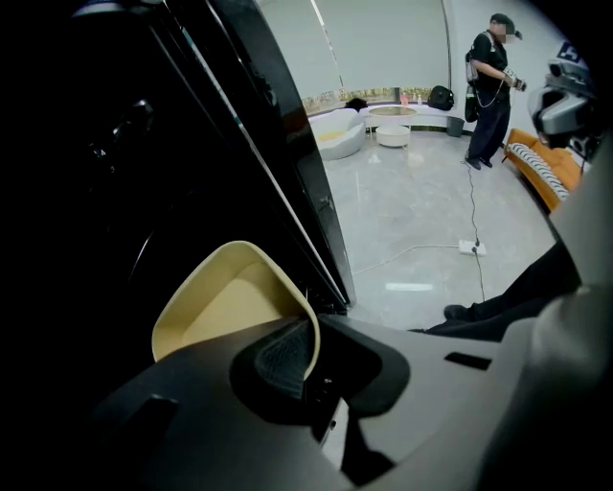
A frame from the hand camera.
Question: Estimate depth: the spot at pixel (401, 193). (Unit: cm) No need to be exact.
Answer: about 115 centimetres

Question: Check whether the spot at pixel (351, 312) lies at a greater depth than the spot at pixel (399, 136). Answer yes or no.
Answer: no

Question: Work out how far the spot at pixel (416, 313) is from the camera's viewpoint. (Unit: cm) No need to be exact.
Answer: about 68 centimetres

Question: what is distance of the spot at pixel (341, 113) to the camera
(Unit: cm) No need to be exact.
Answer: about 165 centimetres

